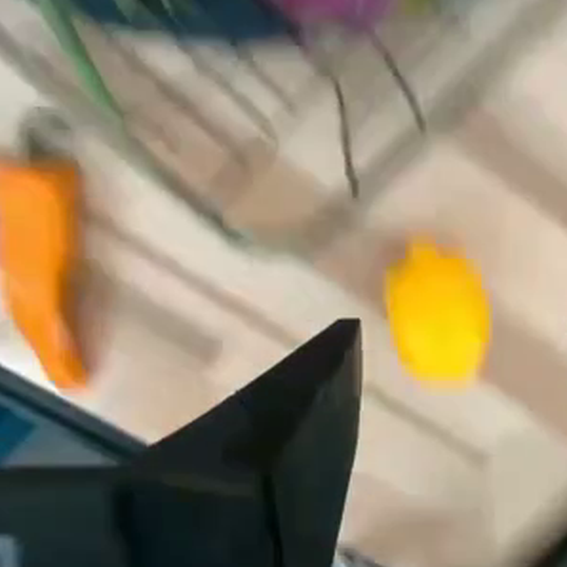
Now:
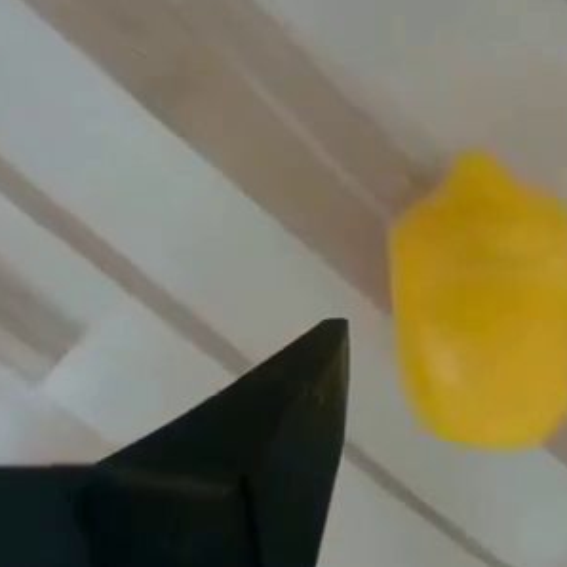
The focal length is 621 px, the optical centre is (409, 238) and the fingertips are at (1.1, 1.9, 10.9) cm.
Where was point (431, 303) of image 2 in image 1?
[408, 310]
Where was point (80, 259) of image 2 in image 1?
[219, 308]
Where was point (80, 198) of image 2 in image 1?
[218, 279]
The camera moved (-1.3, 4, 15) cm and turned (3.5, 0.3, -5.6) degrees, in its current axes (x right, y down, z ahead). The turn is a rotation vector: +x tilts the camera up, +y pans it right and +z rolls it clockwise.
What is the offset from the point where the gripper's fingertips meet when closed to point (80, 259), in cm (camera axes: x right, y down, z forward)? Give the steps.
Same point in image 1: (219, 308)
Lens distortion: small
Without the rotation = (219, 308) rotated by (-3.5, -0.3, 5.6) degrees = (206, 328)
Disparity in x = 206 - 80 = 126 px
Pixels from centre = 206 - 409 = -203 px
Depth = (focal length · move right - pixels from centre · move ahead) / disparity = (621 · (-1.3) - (-203) · 15) / 126 = (-807.3 - (-3045)) / 126 = 2237.7 / 126 = 17.8 cm
Right of the camera = (x - centre x) · depth / focal length = (80 - 409) · 17.8 / 621 = -9.4 cm
Down from the camera = (y - centre y) · depth / focal length = (259 - 238) · 17.8 / 621 = 0.6 cm
From the fingertips = (right, down, depth) - fingertips = (-9.4, 0.6, 17.8) - (1.1, 1.9, 10.9) = (-10.5, -1.3, 6.9) cm
Between the fingers? no
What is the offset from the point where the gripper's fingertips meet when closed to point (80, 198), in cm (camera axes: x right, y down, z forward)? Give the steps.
Same point in image 1: (218, 279)
Lens distortion: small
Without the rotation = (218, 279) rotated by (-3.5, -0.3, 5.6) degrees = (209, 298)
Disparity in x = 209 - 80 = 129 px
Pixels from centre = 209 - 409 = -200 px
Depth = (focal length · move right - pixels from centre · move ahead) / disparity = (621 · (-1.3) - (-200) · 15) / 129 = (-807.3 - (-3000)) / 129 = 2192.7 / 129 = 17.0 cm
Right of the camera = (x - centre x) · depth / focal length = (80 - 409) · 17.0 / 621 = -9.0 cm
Down from the camera = (y - centre y) · depth / focal length = (198 - 238) · 17.0 / 621 = -1.1 cm
From the fingertips = (right, down, depth) - fingertips = (-9.0, -1.1, 17.0) - (1.1, 1.9, 10.9) = (-10.1, -3.0, 6.1) cm
Between the fingers? no
